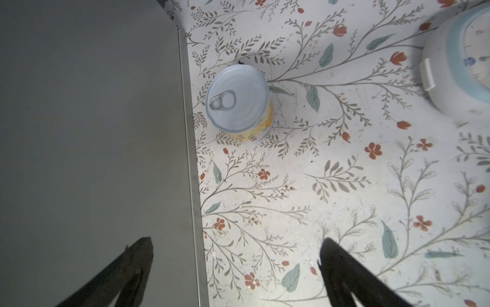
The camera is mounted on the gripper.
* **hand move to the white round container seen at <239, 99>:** right 6 mm, up 48 mm, forward 133 mm
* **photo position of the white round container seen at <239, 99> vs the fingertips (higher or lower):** higher
